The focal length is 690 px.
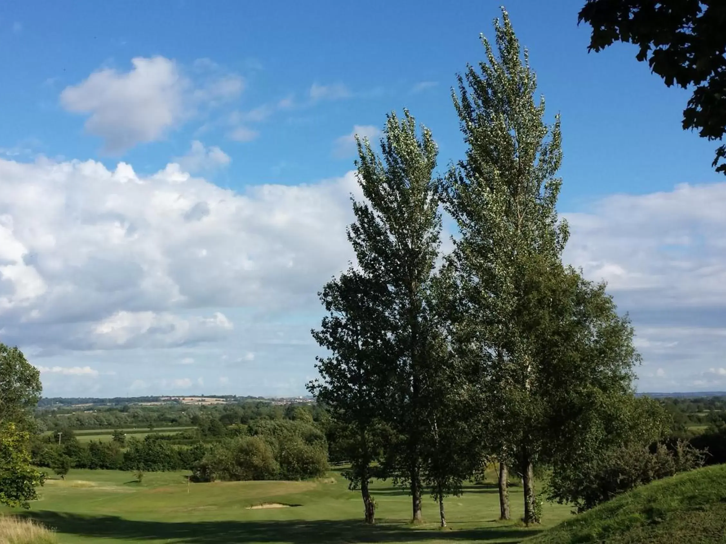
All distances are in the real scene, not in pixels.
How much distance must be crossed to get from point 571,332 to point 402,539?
373 inches

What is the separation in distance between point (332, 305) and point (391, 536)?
431 inches

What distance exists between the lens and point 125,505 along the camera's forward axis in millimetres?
52322

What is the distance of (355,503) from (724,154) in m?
46.6

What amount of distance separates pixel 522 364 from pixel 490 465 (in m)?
7.05

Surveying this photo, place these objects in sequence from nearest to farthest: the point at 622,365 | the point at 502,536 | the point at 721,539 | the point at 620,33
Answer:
the point at 620,33 < the point at 721,539 < the point at 502,536 < the point at 622,365

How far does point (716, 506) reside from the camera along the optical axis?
1457 cm

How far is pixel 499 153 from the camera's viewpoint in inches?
1209

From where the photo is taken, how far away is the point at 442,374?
2775 cm

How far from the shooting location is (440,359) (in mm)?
28504

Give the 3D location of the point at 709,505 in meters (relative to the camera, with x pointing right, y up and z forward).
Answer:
(7.15, -4.83, 14.72)

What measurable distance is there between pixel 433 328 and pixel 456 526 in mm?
7999

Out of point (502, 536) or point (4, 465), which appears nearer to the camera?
point (502, 536)

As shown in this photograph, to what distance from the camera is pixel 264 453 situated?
7941 centimetres

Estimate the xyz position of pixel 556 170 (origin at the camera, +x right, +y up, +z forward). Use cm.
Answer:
(845, 447, 3086)

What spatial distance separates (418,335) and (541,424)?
6627 mm

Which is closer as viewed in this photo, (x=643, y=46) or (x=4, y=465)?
(x=643, y=46)

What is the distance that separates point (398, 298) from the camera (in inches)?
1216

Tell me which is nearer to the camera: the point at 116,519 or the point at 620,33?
the point at 620,33

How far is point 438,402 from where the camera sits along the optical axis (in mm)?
28625

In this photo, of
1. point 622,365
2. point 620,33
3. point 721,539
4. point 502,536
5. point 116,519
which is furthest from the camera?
point 116,519

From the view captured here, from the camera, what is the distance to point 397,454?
100.0 feet

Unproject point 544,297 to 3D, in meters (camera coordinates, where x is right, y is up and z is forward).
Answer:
(6.60, -0.94, 25.58)
